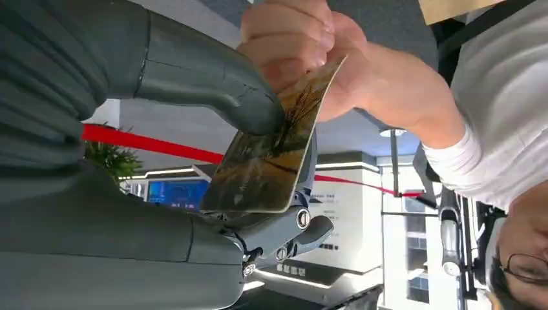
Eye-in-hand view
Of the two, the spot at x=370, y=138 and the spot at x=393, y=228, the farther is the spot at x=393, y=228.
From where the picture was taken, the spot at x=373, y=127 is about 12.8 ft away.
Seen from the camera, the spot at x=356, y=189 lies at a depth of 18.0 ft.
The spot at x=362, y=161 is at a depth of 18.0 ft.
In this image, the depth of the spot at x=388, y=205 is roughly 18.8 ft.
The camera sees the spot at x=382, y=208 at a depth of 19.0 ft.
